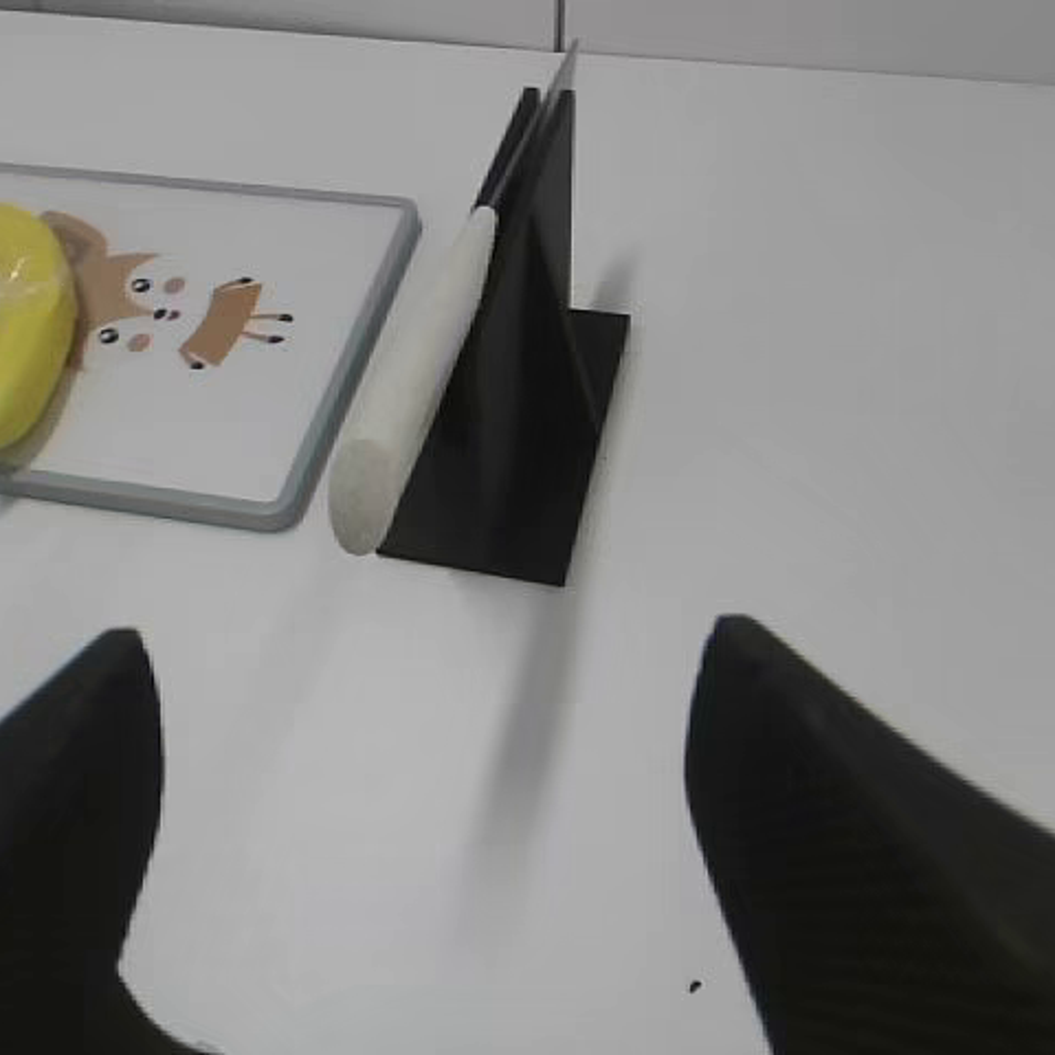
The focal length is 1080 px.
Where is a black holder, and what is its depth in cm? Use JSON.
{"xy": [495, 489], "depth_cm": 40.0}
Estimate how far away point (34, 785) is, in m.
0.09
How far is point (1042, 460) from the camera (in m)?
0.43
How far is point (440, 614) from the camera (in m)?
0.41
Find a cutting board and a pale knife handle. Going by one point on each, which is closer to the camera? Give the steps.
Cutting board: at (231, 302), depth ≈ 52.7 cm
Pale knife handle: at (403, 390), depth ≈ 28.0 cm
Depths: 28.0 < 52.7
Closer to the camera: pale knife handle
